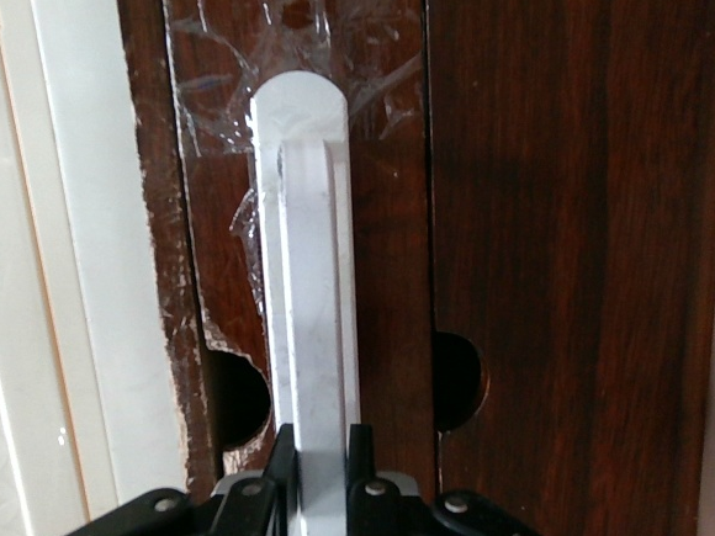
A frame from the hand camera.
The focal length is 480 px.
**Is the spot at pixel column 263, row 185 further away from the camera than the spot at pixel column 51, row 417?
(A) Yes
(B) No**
(B) No

